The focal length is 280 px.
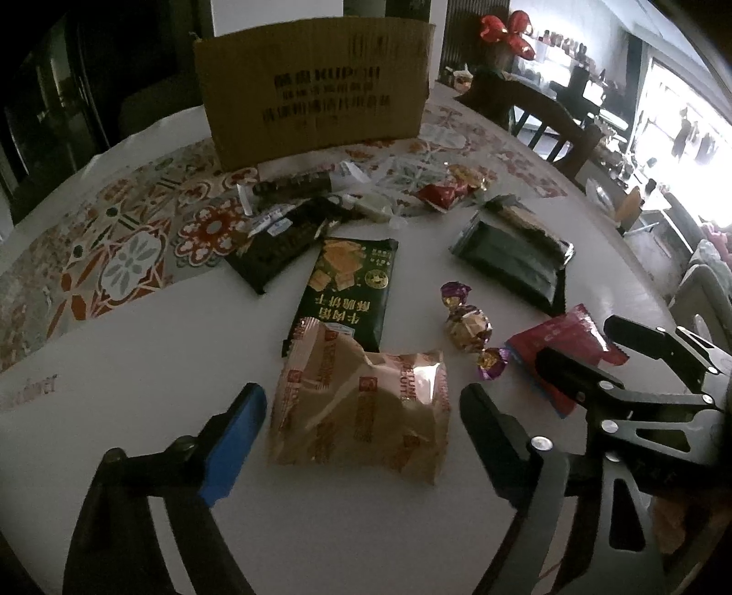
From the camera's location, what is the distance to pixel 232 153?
0.23 m

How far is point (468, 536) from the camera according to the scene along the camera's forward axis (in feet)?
0.32

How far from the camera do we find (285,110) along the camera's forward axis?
0.21 metres

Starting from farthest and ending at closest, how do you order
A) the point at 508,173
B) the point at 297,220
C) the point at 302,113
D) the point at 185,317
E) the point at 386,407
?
the point at 508,173
the point at 302,113
the point at 297,220
the point at 185,317
the point at 386,407

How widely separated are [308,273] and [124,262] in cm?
18.3

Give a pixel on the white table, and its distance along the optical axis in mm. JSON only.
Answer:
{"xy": [137, 366], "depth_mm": 137}

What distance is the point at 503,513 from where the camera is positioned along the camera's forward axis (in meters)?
0.10

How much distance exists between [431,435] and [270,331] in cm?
10.3

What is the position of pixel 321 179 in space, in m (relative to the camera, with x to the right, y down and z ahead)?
(-0.034, -0.109, 0.212)

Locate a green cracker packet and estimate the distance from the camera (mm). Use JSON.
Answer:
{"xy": [348, 289], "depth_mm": 157}

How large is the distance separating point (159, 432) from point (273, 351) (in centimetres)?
8.6

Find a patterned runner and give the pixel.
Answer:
(115, 247)

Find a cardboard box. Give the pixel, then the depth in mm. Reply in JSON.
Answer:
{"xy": [316, 110], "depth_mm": 222}

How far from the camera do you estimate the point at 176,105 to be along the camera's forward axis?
0.43 m

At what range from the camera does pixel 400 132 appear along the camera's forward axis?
275 millimetres

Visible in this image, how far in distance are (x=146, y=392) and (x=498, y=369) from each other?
204 millimetres

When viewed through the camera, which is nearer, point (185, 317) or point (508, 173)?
point (185, 317)

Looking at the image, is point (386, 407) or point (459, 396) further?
point (459, 396)

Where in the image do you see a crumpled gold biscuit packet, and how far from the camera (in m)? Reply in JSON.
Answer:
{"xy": [362, 412], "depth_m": 0.102}

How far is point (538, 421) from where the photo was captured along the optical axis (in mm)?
127

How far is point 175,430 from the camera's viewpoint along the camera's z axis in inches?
4.73

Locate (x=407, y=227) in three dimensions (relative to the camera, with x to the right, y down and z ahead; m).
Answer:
(0.033, -0.062, 0.200)
